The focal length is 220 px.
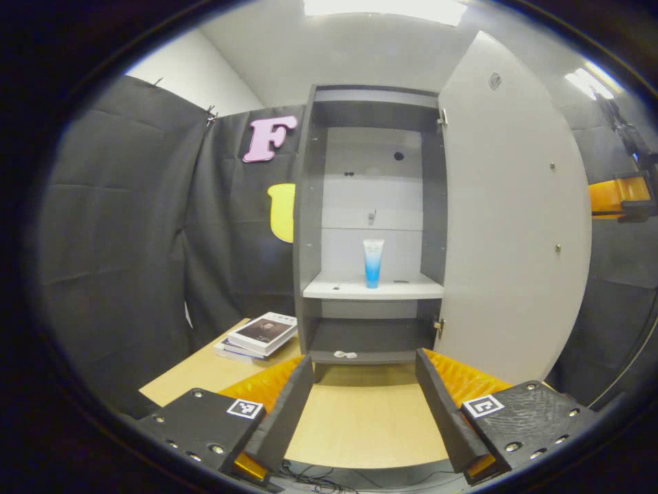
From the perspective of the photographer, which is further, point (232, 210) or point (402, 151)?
point (232, 210)

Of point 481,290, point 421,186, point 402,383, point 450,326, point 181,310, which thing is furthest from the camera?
point 181,310

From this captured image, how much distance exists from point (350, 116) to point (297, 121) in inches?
26.21

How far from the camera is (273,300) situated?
3.880 ft

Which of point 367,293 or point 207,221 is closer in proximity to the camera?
point 367,293

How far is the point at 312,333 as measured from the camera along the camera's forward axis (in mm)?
667

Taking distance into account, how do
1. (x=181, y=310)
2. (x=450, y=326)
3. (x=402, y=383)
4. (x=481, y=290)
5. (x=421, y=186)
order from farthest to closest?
1. (x=181, y=310)
2. (x=421, y=186)
3. (x=402, y=383)
4. (x=450, y=326)
5. (x=481, y=290)

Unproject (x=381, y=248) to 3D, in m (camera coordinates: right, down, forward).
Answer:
(0.139, 0.003, 0.572)

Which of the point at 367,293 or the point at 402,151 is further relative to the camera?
the point at 402,151

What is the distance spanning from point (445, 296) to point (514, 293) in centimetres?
26.8

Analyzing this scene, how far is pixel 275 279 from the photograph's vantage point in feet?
3.854

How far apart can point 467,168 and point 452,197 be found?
4.29 inches

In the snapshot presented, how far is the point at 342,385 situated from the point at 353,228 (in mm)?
639

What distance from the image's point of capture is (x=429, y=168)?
0.672m

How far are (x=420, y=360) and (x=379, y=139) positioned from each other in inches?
35.13

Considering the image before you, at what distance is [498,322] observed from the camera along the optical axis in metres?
0.251

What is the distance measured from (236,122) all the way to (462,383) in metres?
1.651

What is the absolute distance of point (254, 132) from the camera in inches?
46.55

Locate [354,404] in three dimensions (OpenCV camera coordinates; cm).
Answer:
(5.2, 53.2, 49.4)

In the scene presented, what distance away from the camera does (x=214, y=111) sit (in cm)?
125.8

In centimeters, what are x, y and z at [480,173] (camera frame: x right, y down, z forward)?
(27.4, -15.8, 31.3)

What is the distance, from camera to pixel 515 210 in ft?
0.739

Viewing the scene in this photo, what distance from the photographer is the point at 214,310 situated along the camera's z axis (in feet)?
3.818
